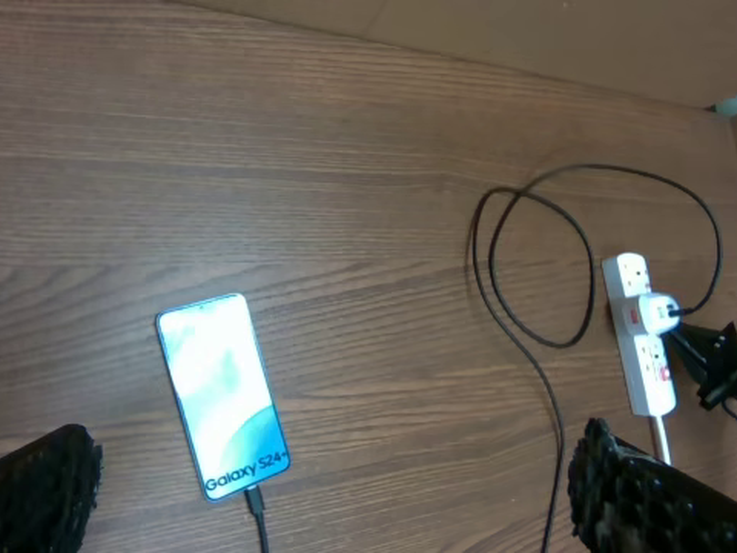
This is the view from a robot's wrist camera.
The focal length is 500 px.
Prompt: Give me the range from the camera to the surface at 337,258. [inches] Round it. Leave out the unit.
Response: 19

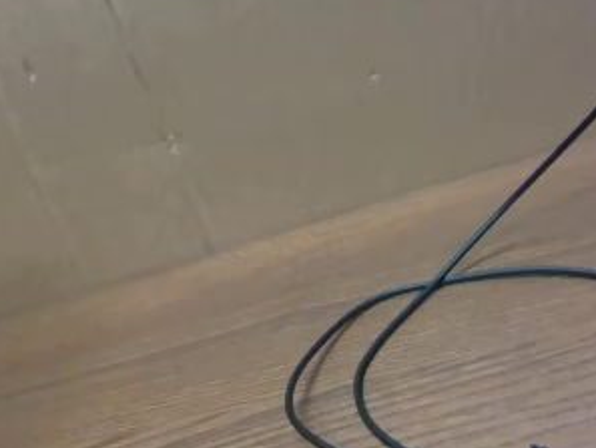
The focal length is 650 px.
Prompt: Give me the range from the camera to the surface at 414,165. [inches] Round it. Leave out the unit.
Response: 24

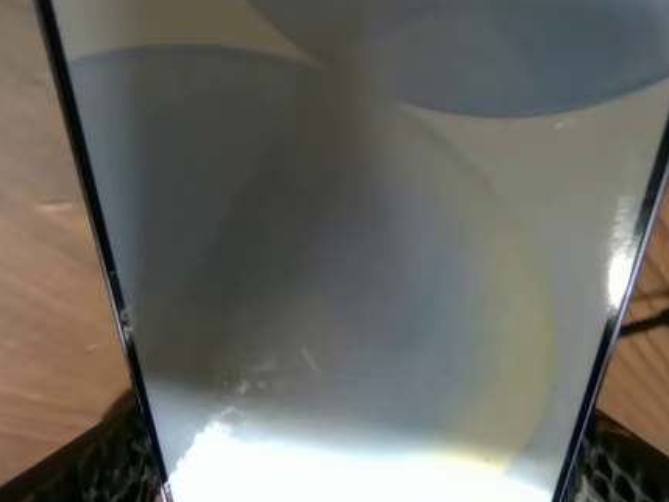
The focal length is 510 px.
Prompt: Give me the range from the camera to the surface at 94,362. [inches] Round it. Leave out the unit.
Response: 7

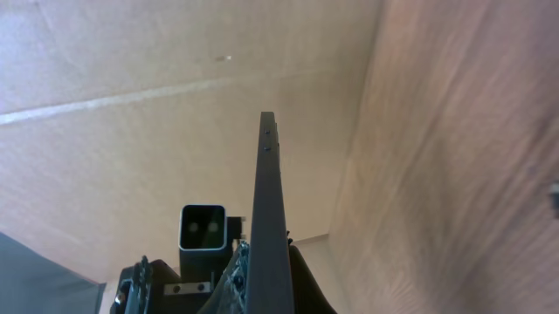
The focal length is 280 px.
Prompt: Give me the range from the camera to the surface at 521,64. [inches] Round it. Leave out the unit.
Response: 9

